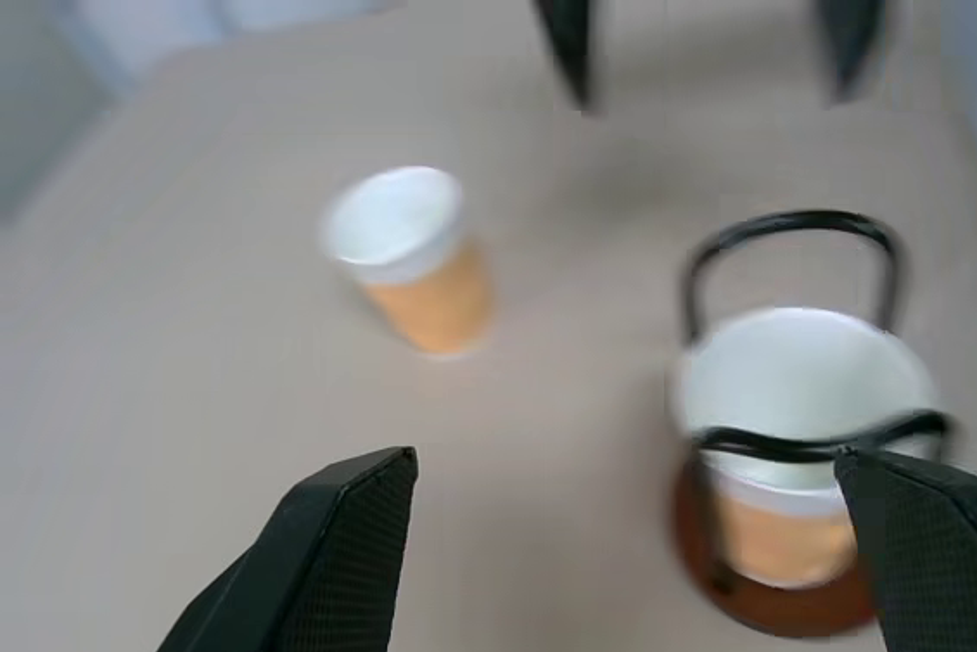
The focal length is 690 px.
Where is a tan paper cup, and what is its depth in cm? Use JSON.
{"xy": [398, 232], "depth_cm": 33.7}
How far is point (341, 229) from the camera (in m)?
0.333
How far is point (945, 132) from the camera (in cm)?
38.1
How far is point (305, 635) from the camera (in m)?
0.065
